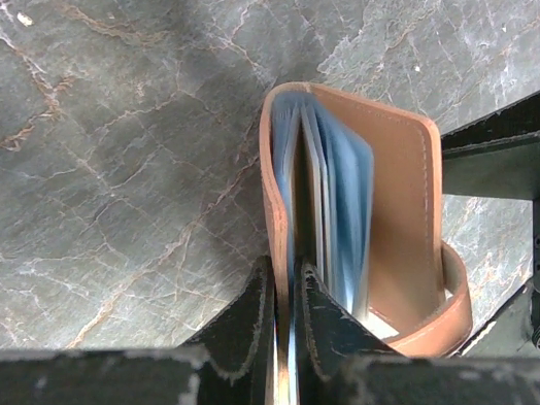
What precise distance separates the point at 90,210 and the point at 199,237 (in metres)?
0.043

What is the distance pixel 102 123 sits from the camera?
5.71 inches

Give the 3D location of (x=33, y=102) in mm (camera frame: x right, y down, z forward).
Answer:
(-69, -29, 133)

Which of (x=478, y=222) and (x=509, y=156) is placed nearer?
(x=509, y=156)

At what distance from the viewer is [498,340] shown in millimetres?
360

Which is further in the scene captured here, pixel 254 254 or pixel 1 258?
pixel 254 254

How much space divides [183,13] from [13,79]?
0.055 m

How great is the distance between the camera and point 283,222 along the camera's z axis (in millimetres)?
122

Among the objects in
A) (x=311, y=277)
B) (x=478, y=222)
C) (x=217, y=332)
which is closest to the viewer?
(x=217, y=332)

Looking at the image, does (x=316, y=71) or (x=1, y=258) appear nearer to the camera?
(x=1, y=258)

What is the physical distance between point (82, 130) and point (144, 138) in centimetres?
2.0

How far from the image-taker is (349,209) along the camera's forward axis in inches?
5.19

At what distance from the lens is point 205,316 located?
7.51 inches

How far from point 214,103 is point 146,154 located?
30 mm

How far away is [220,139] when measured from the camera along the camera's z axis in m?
0.169

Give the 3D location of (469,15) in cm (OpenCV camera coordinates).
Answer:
(10.2, -9.5, 22.3)

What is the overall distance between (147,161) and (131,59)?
0.111 feet

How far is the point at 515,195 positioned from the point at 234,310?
0.422 ft

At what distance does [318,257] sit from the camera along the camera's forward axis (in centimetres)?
13.3

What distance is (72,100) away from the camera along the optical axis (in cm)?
13.8

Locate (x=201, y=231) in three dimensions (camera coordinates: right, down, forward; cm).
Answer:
(-2.7, 1.1, 17.7)

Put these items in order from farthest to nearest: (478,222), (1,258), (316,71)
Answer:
(478,222) → (316,71) → (1,258)

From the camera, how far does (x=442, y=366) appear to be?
0.032 metres
